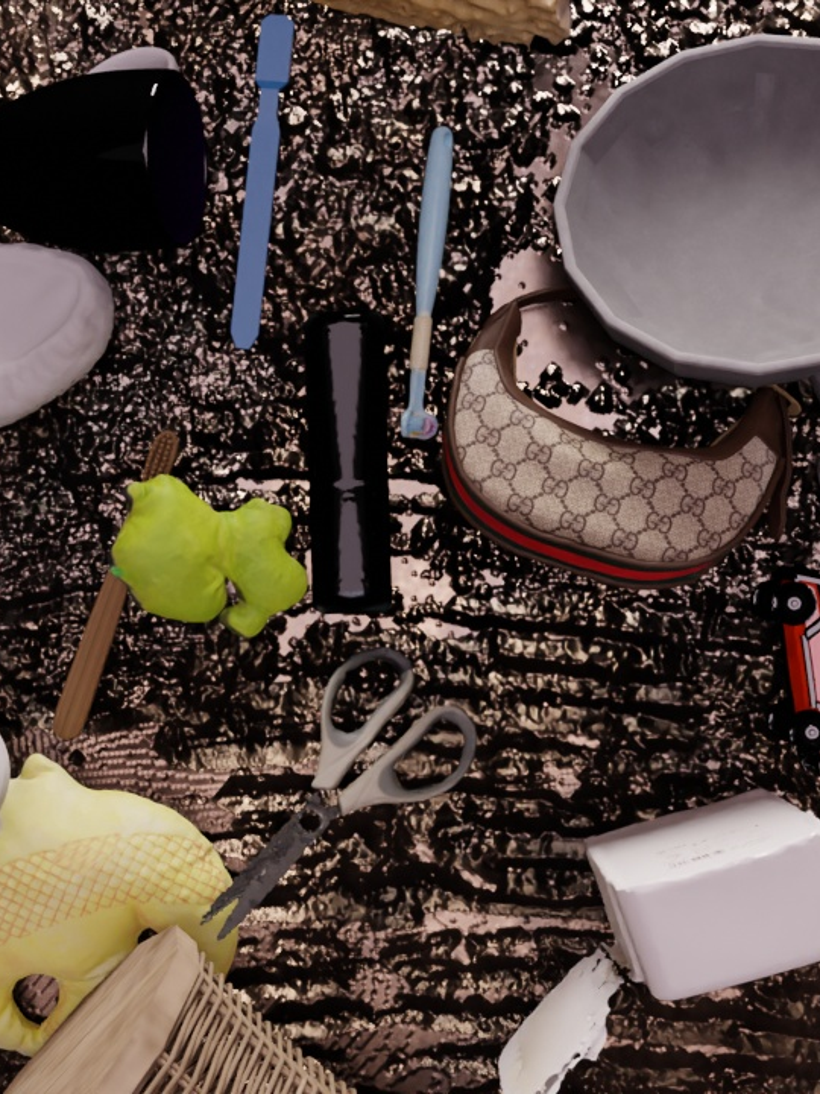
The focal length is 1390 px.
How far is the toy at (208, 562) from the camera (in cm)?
69.2
